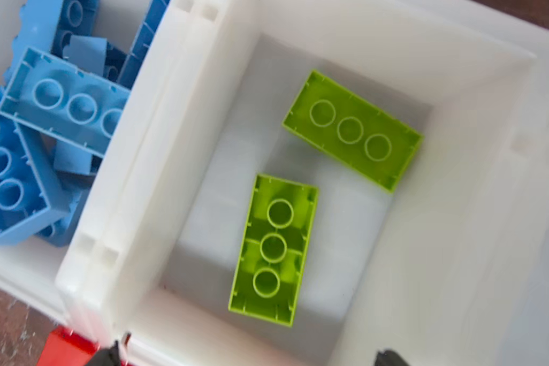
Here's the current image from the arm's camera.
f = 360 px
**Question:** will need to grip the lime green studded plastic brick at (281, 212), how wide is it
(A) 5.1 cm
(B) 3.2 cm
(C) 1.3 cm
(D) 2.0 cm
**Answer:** B

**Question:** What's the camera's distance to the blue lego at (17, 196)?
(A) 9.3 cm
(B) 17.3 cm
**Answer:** B

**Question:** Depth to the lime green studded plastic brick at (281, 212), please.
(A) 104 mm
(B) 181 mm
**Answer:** B

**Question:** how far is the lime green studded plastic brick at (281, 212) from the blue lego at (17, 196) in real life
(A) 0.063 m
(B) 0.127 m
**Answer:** B

